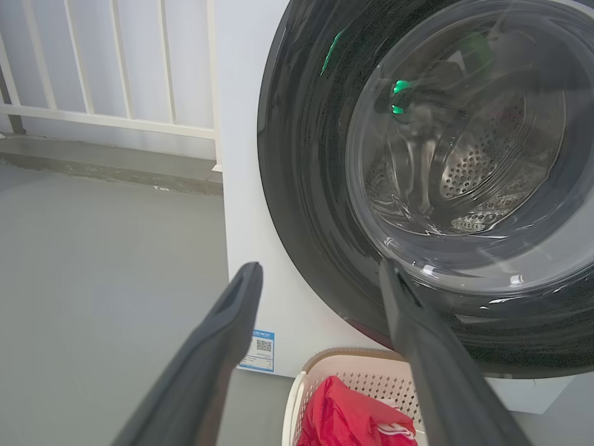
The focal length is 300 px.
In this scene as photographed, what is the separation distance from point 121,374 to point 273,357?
0.817 feet

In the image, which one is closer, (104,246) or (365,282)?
(365,282)

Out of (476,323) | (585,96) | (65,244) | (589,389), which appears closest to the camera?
(585,96)

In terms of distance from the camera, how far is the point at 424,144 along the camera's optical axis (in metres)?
0.354

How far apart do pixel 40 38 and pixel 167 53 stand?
447mm

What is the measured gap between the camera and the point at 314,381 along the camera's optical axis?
1.393 feet

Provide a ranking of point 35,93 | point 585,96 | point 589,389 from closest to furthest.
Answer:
point 585,96 < point 589,389 < point 35,93

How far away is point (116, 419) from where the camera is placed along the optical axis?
0.465 meters

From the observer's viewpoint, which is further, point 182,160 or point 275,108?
point 182,160

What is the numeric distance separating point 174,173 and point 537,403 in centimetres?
115.6

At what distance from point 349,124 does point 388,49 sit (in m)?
0.081

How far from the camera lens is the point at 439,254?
384 millimetres

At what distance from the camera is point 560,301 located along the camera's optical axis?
0.333m

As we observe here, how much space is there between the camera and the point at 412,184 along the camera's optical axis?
376 millimetres

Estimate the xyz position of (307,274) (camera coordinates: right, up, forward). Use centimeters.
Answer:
(1.4, -6.6, 39.7)

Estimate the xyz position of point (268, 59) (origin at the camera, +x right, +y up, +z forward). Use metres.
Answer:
(-0.027, 0.154, 0.287)

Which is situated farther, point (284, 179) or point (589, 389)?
point (589, 389)

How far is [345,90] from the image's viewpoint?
0.306 meters

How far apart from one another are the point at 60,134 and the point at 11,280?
2.679ft

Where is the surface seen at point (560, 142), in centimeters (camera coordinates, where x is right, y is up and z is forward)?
(30.0, 9.1, 31.2)

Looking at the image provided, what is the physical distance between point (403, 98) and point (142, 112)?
105.1 cm

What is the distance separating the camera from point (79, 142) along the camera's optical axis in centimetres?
126.9

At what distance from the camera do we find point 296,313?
1.539 ft
